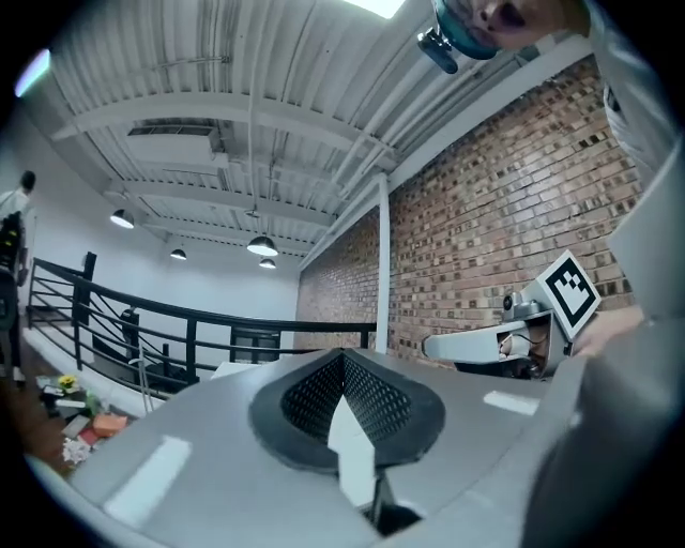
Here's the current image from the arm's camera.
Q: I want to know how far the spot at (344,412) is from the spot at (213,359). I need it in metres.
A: 6.62 meters.
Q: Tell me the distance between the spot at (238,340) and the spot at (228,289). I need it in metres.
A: 2.31 meters.
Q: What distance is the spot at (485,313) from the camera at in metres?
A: 0.71 meters.
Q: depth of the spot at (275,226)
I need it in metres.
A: 4.19 meters.
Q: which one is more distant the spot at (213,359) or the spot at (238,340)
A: The spot at (238,340).
